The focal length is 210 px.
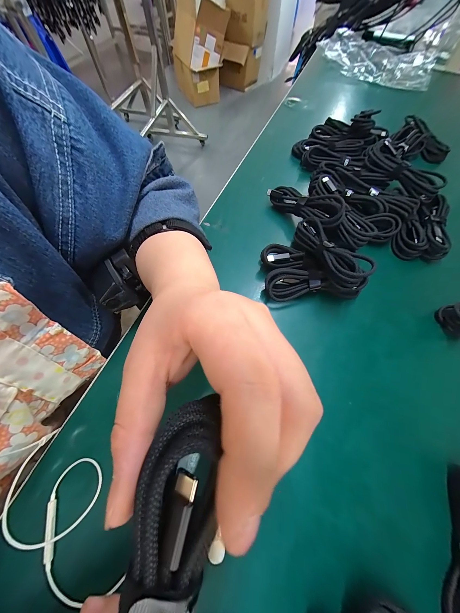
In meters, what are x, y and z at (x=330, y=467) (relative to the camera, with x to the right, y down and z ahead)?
(0.087, 0.139, 0.183)

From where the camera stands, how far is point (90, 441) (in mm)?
192

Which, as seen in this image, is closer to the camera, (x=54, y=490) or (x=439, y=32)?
(x=54, y=490)

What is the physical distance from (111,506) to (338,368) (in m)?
0.21

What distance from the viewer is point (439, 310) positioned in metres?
0.25

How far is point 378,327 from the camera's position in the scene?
240 mm

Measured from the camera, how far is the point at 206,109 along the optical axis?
2019 mm

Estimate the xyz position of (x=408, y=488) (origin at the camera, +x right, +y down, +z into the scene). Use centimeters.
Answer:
(15.1, 15.4, 18.1)

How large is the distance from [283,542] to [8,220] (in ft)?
0.95

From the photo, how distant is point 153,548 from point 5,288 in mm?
151

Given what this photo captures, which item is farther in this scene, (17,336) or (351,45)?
(351,45)

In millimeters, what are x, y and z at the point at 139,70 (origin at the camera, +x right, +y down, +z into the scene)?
(-680, -1779, 1601)

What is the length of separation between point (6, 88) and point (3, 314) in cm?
12.5

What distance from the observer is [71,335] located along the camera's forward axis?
0.565ft

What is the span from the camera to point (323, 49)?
1.775ft

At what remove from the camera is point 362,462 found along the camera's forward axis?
0.19m

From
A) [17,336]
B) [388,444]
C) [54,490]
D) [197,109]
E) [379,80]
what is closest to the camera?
[17,336]

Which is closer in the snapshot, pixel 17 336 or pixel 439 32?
pixel 17 336

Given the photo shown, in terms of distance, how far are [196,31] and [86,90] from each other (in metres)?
2.25

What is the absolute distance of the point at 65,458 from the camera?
182 millimetres

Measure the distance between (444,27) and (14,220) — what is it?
1224mm

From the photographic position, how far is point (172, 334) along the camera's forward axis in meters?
0.09

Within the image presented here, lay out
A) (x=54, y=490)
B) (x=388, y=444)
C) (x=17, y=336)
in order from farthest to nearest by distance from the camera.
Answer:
(x=388, y=444), (x=54, y=490), (x=17, y=336)
